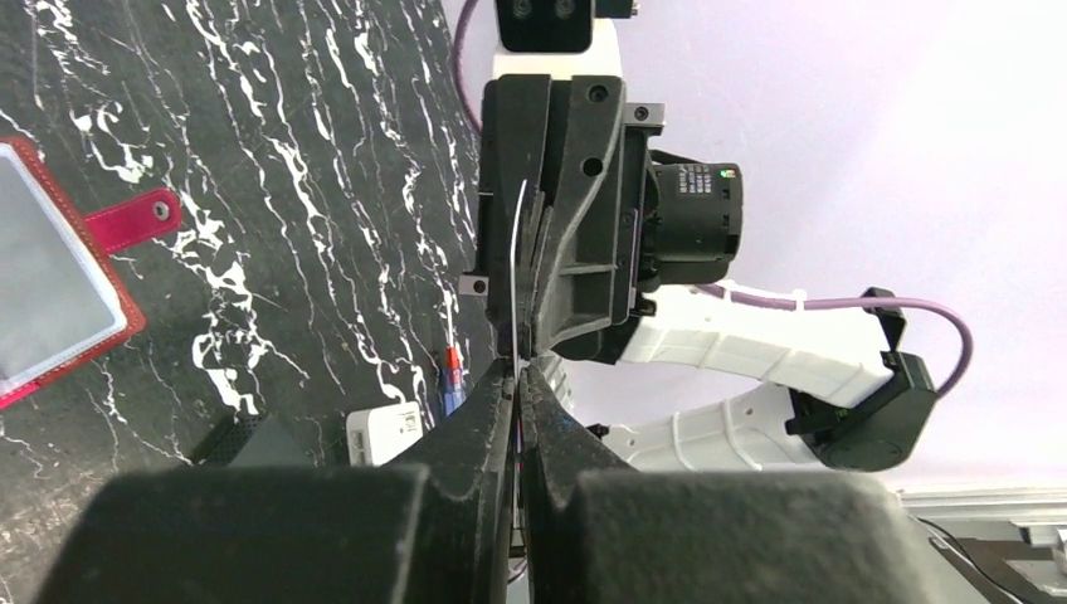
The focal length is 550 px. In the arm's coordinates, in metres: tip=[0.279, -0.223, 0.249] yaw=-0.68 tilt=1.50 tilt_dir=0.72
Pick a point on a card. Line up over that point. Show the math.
Card: at (516, 266)
Spot straight below the gripper: (14, 454)
Offset right in the picture ≈ 0.007 m
Offset up in the picture ≈ 0.040 m
Picture right, in the arm's axes = (cos(yaw), sin(yaw)) = (cos(-0.68), sin(-0.68)) = (0.778, -0.629)
Picture up, in the arm's axes = (-sin(yaw), cos(yaw)) = (0.629, 0.778)
Move = offset right · picture right + offset up · picture up = 0.007 · (0.778, -0.629) + 0.040 · (0.629, 0.778) = (0.031, 0.027) m
Goal = tip + move = (0.279, -0.223) + (0.031, 0.027) = (0.310, -0.196) m
Length of the move = √(0.031² + 0.027²) = 0.041 m
Lined up already (within 0.02 m)? 0.041 ≥ 0.02, so no
